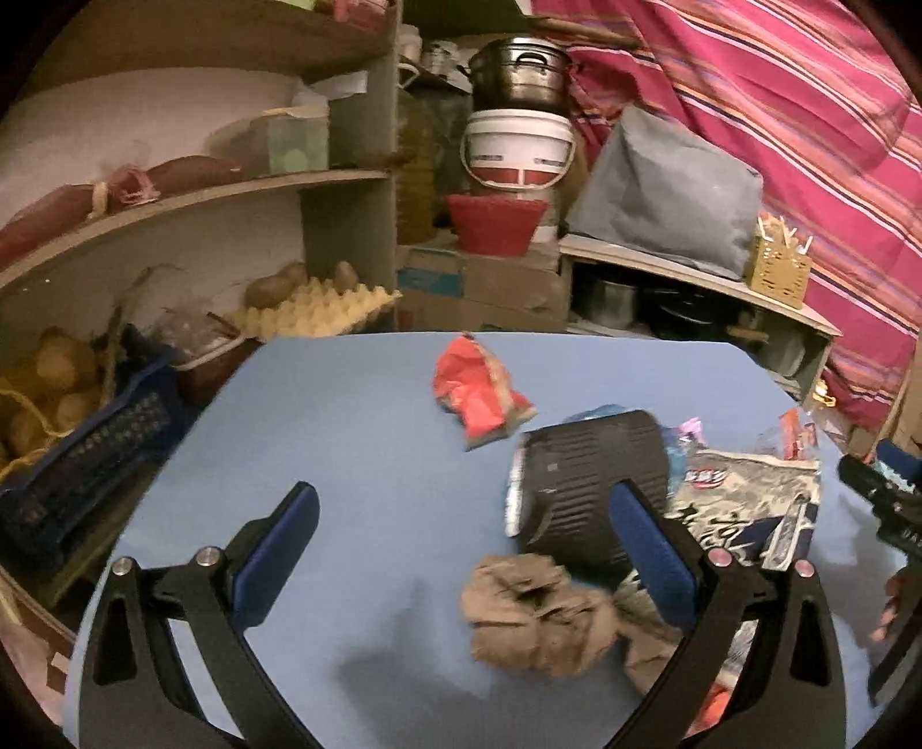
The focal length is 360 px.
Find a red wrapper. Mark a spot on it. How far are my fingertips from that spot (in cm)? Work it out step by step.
Where the fingertips would meet: at (461, 471), depth ~ 13.1 cm
Red wrapper: at (472, 386), depth ~ 28.5 cm
Ahead = object depth - fingertip depth = 28.5 - 13.1 = 15.4 cm
Right of the fingertips ~ 0.9 cm
Down from the fingertips ~ -2.9 cm
Total distance = sqrt(ahead**2 + right**2 + down**2) = sqrt(15.4**2 + 0.9**2 + (-2.9)**2) = 15.7 cm
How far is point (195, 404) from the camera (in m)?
0.397
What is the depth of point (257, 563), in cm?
6.5
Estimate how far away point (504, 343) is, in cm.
41.5
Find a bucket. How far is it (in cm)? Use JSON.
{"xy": [520, 149], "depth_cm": 76.0}
